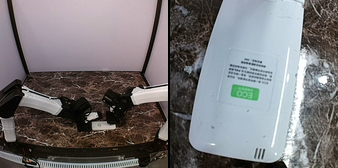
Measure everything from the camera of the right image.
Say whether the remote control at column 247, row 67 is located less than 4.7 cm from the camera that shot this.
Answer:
No
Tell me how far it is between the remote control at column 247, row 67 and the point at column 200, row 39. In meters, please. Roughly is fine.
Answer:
My estimate is 0.04 m.
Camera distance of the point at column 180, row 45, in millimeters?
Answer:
It's about 100 mm away.
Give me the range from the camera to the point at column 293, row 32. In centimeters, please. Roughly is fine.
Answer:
Estimated at 9 cm.
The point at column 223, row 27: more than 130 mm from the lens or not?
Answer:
No
